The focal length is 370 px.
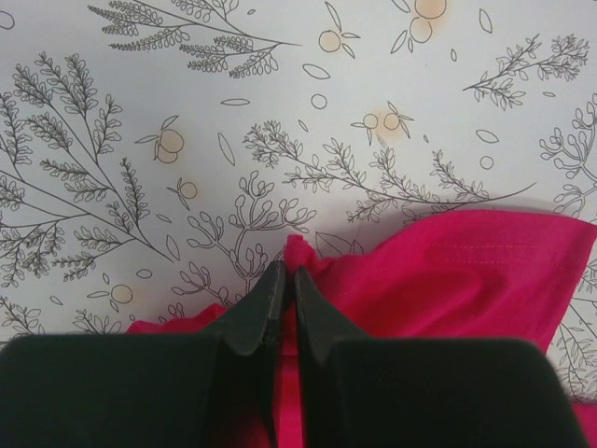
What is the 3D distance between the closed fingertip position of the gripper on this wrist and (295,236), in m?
0.016

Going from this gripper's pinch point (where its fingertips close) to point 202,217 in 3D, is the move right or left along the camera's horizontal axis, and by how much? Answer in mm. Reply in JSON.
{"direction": "left", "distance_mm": 35}

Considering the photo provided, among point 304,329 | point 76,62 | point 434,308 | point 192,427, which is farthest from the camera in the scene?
point 434,308

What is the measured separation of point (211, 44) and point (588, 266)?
0.201 metres

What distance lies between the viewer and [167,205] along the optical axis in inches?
5.90

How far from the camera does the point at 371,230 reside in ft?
0.529

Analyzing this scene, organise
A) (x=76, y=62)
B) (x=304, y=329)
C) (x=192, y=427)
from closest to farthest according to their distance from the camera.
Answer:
(x=192, y=427) < (x=304, y=329) < (x=76, y=62)

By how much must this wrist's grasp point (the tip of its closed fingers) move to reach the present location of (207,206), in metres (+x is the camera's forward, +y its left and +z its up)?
(0.002, 0.033, 0.027)

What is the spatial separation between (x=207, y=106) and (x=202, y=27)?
0.093ft

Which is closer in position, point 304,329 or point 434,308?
point 304,329

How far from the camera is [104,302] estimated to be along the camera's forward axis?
0.158m

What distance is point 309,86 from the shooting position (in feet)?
0.470

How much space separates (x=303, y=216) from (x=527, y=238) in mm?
102

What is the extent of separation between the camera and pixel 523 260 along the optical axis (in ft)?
0.542

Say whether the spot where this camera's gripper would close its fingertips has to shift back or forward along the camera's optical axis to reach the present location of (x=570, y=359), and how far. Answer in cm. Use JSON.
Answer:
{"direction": "forward", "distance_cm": 4.2}

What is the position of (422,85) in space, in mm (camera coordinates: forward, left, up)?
(147, -53, 58)

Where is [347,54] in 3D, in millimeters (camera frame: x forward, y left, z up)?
(142, -22, 67)

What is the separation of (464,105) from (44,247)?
184 millimetres

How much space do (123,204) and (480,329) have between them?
0.167m

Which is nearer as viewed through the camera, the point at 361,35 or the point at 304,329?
the point at 304,329

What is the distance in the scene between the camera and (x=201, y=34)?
135 mm

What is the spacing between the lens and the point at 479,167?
0.159 metres

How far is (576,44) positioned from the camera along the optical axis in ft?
0.490

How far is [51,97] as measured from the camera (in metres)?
0.136

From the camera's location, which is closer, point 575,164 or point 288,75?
point 288,75

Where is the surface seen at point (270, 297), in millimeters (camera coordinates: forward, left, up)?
(103, 6, -20)

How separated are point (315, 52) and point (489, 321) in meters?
0.141
